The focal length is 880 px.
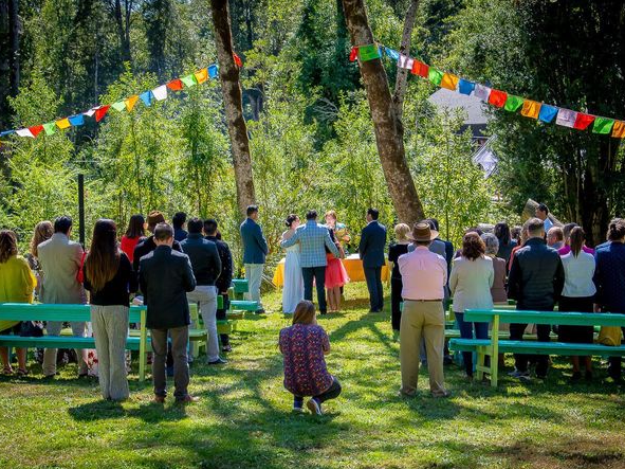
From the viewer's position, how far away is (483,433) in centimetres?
765

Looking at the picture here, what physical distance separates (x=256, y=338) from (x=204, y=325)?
243 centimetres

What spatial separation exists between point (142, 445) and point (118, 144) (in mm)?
19726

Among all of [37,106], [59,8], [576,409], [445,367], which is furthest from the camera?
[59,8]

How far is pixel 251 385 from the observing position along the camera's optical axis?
9805 millimetres

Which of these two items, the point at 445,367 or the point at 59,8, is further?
the point at 59,8

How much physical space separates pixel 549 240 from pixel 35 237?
6.25m

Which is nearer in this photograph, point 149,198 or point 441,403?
point 441,403

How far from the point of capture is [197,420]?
812 centimetres

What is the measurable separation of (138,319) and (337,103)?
36540 mm

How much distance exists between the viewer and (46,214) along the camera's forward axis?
22420 millimetres

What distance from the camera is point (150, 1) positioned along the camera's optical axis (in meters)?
64.1

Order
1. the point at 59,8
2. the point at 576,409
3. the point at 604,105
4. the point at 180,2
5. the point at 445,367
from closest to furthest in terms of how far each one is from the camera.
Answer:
the point at 576,409 < the point at 445,367 < the point at 604,105 < the point at 59,8 < the point at 180,2

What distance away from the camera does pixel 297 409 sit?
27.8ft

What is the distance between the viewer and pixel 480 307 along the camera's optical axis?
9975 millimetres

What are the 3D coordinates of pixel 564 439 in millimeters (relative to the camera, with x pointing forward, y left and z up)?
(7422, -2117, -1726)

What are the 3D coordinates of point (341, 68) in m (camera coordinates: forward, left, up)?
(43.82, -1.42, 8.23)

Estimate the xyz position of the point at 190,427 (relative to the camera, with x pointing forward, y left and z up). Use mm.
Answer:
(7865, 1082, -1713)

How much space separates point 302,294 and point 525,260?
6086 mm

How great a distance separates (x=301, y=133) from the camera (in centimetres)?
2508

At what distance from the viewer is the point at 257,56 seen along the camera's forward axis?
2021 inches

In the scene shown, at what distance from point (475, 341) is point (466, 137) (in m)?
12.5

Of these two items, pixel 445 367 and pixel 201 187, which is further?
pixel 201 187
